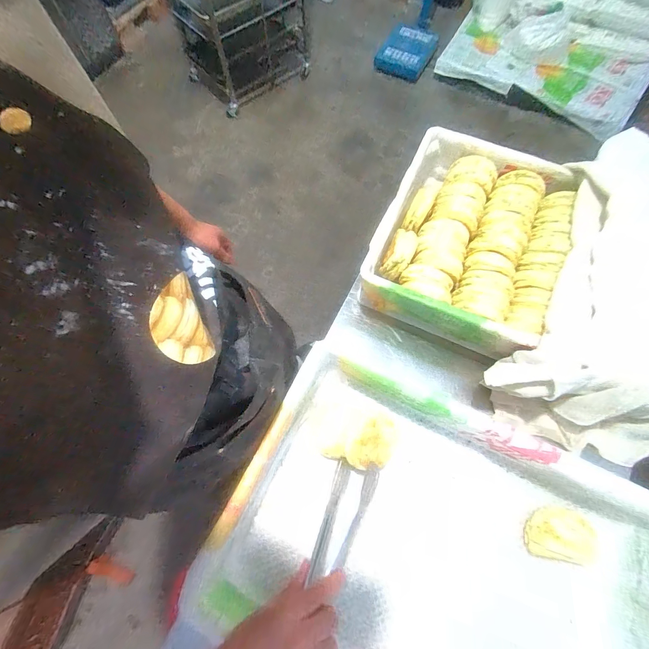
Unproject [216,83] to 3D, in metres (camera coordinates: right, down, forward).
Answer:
(-0.704, -1.567, 2.166)

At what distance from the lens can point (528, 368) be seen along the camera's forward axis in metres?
0.51

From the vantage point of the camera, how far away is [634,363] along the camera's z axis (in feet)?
1.63

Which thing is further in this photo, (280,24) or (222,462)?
(280,24)

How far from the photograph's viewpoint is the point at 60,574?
1138mm

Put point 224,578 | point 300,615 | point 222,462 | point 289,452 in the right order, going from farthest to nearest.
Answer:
point 289,452
point 224,578
point 222,462
point 300,615

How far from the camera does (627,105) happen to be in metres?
1.87

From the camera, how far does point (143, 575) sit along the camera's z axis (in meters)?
1.23

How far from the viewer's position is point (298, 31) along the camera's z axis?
218.3 centimetres

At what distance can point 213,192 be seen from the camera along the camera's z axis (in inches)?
77.68

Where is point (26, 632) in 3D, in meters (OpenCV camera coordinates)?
(-0.926, 0.959, 1.035)

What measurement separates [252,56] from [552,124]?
1948 millimetres

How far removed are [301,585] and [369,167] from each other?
6.789ft

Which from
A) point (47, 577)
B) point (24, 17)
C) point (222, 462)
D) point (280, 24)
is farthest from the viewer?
point (280, 24)

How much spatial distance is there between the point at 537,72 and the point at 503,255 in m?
2.18

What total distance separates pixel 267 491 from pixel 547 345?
52.6 centimetres

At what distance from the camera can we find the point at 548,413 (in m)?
0.60

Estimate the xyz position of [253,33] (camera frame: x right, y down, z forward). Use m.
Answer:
(-0.442, -1.805, 2.063)

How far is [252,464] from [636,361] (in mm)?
584

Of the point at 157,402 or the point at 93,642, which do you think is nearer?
the point at 157,402

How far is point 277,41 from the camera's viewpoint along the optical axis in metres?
2.17

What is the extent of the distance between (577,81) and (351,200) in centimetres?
155.4

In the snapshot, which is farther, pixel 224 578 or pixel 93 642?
pixel 93 642
